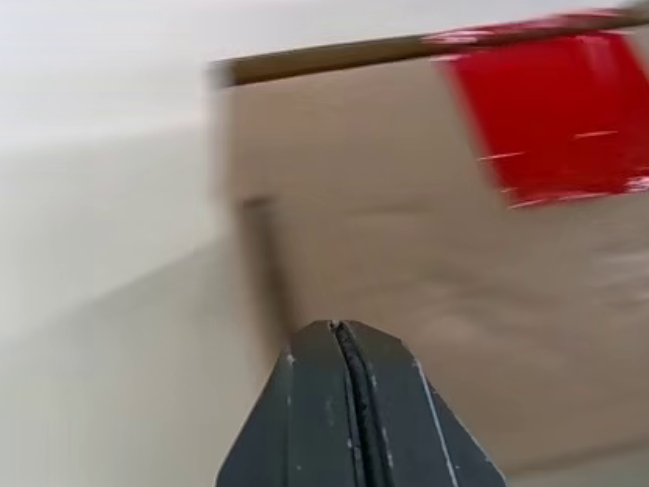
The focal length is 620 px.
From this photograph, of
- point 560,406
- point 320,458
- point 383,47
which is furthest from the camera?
point 383,47

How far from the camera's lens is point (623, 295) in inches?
4.34

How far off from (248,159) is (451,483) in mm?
77

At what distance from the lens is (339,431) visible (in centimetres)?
6.4

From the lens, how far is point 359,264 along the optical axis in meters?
0.111

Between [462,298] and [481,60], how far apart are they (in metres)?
0.054

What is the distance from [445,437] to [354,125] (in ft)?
0.241

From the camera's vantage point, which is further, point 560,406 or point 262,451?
point 560,406

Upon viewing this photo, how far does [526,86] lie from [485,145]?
17 mm

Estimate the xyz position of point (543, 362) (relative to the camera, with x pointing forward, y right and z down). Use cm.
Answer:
(10.3, 3.6, 2.0)

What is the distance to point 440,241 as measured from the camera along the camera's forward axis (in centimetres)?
11.5

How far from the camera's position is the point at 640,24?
14.2 centimetres

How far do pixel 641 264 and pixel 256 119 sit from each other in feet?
0.253

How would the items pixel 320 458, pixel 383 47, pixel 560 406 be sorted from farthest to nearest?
pixel 383 47
pixel 560 406
pixel 320 458

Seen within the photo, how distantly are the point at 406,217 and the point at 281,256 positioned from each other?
0.081ft

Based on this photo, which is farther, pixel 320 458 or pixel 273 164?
pixel 273 164

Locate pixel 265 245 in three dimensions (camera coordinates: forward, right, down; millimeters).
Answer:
(113, -11, 1)

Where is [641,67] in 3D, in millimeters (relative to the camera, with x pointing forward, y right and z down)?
(136, 67, -37)

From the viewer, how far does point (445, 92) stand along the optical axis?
130mm

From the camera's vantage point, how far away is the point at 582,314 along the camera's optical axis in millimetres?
108

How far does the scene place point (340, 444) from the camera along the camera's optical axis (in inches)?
2.47

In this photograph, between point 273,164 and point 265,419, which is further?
point 273,164

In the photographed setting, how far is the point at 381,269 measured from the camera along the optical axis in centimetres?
11.1
